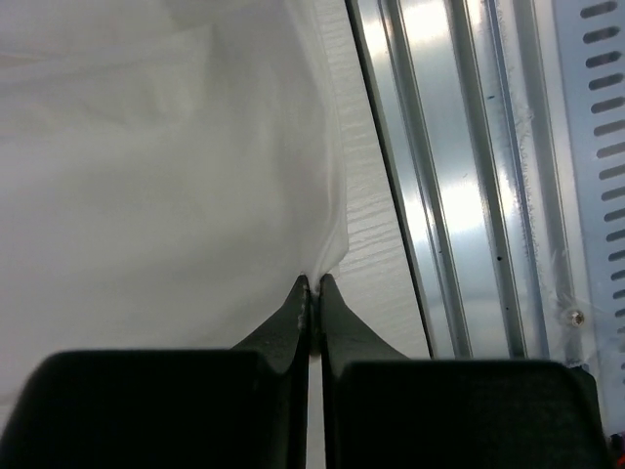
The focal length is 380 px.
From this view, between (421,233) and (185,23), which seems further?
(421,233)

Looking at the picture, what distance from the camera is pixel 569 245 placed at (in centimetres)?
19.5

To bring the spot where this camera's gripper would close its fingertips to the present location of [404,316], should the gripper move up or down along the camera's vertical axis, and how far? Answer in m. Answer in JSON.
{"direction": "down", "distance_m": 0.022}

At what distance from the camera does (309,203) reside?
17.9 cm

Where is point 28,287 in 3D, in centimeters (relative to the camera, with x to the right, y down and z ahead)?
(-13.0, 2.3, 17.0)

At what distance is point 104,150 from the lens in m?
0.162

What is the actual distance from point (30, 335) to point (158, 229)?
3.06 inches

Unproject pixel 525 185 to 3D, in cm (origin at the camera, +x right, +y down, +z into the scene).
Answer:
(10.2, -2.5, 18.7)

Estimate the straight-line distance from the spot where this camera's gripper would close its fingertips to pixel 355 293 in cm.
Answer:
4.7

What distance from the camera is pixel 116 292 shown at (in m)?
0.175

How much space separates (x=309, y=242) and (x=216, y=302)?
0.053m

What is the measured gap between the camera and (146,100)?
16.1cm

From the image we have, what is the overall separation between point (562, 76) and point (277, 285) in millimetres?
167

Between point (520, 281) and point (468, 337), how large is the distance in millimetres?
40

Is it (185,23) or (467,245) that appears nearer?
(185,23)

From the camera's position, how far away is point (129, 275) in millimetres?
175

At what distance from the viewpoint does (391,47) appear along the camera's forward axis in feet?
0.558

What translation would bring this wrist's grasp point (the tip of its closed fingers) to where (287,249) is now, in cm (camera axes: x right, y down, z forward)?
(-1.3, -1.2, 3.3)

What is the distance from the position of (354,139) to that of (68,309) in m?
0.153

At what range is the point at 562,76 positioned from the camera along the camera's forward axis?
0.178m

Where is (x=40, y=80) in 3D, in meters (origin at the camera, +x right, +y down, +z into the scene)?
(-0.113, -0.063, 0.154)

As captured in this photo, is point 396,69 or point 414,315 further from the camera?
point 414,315

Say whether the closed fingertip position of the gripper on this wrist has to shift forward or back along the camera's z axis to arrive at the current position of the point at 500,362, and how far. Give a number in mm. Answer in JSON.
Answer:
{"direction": "back", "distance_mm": 115}

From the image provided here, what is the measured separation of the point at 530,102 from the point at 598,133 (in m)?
0.040

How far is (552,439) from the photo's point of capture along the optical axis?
1.17 inches
